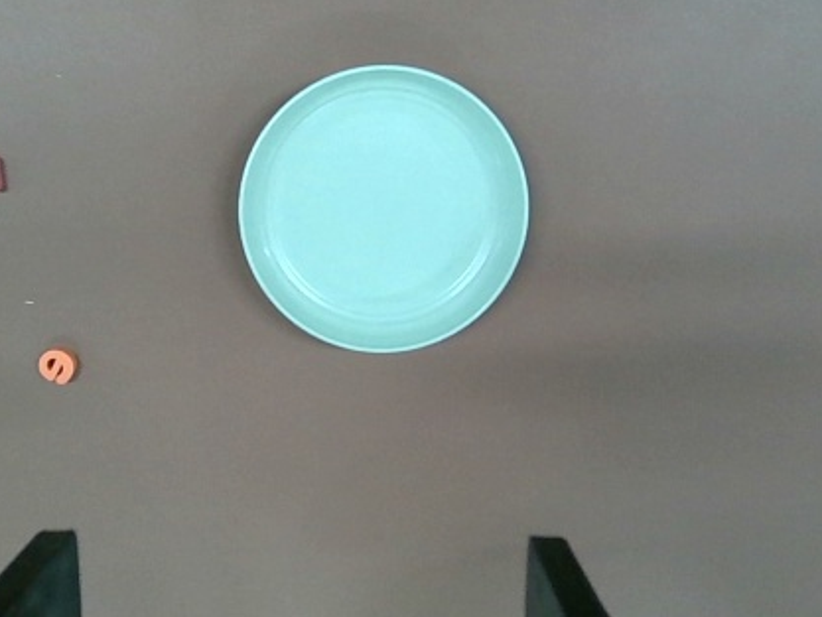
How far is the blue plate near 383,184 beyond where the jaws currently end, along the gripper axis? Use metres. 0.39 metres
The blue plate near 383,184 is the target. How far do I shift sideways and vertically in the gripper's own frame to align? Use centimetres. right by 3 centimetres / up by 8 centimetres
